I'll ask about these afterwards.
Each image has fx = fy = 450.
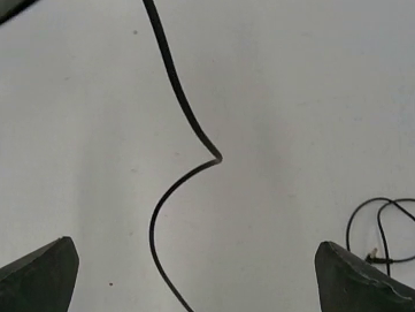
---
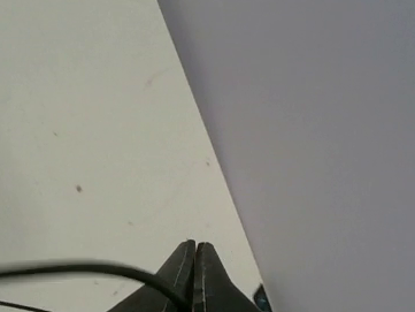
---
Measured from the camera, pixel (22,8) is 16 inches away.
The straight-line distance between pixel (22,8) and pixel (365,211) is 17 inches.
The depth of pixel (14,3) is 16 inches.
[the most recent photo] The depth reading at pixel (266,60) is 21 inches.
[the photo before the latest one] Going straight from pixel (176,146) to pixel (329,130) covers 6 inches.
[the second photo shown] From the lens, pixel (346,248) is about 23 inches away.
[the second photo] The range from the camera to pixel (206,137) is 23 inches.
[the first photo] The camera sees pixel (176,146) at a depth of 18 inches.
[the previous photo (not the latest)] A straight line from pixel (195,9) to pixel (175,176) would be 10 inches long.
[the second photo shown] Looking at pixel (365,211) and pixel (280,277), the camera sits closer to pixel (365,211).
